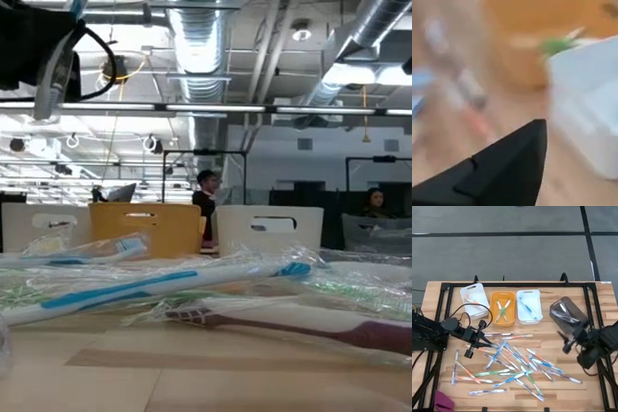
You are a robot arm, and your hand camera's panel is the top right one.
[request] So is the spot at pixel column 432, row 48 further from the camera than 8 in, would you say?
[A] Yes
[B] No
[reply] A
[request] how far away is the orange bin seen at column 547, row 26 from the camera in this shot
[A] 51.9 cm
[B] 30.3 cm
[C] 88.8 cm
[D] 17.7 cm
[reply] A
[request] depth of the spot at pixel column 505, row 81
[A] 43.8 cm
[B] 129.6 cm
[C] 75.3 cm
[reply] A
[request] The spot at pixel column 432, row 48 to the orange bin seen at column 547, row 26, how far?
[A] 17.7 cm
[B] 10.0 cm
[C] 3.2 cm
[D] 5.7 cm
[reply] A
